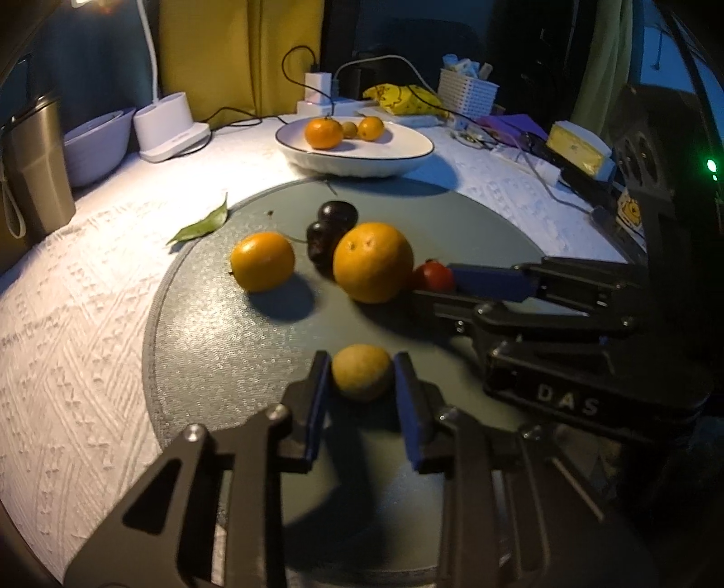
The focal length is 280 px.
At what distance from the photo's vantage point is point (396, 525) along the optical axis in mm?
85

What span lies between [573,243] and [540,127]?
0.403m

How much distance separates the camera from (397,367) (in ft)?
0.370

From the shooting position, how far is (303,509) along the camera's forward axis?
87 millimetres

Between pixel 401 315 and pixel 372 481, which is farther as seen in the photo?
pixel 401 315

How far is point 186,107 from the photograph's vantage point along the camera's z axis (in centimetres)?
28.6

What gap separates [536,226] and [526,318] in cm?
23.3

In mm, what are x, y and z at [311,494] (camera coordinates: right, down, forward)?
(-20, 84, 92)

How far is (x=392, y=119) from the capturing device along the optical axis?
0.383 m

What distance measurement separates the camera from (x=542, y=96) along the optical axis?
2.202 ft

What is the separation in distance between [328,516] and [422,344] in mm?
100

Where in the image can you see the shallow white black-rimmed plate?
(407, 155)

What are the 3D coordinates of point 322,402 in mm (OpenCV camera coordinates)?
(-14, 39, 93)

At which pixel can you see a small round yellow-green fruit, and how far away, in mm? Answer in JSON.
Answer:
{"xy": [362, 372], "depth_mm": 108}

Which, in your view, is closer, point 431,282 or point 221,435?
point 221,435

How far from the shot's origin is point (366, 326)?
150 millimetres

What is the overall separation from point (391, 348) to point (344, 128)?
295 mm

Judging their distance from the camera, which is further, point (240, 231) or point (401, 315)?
point (240, 231)

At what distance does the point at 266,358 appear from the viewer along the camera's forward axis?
130 mm
